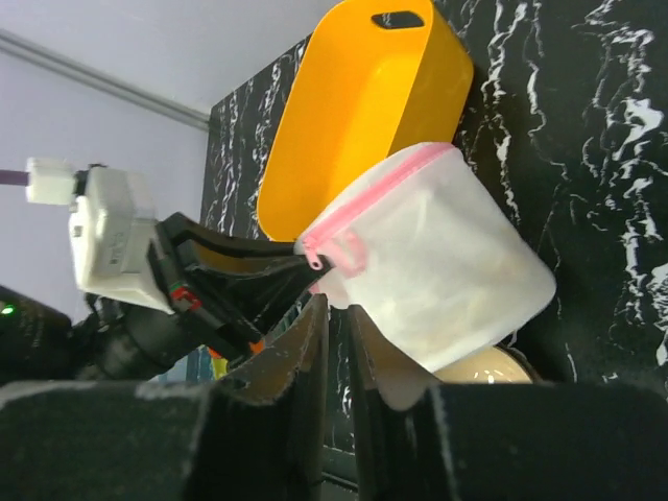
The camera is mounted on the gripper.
Of the bag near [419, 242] and the tan bowl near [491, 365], the fingertips are closer to the bag.
